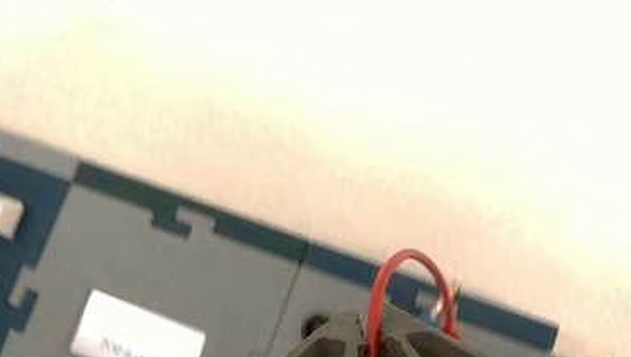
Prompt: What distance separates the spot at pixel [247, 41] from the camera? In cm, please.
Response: Approximately 39.2 cm.

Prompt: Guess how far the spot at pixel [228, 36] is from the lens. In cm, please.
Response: The camera is 39.4 cm from the spot at pixel [228, 36].

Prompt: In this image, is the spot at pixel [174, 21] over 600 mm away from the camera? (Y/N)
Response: N

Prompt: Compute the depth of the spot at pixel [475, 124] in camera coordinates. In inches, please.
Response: Looks like 14.7 in.

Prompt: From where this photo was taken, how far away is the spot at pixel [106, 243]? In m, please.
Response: Around 0.287 m.

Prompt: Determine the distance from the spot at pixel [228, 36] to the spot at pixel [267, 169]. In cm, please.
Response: Around 7.7 cm.

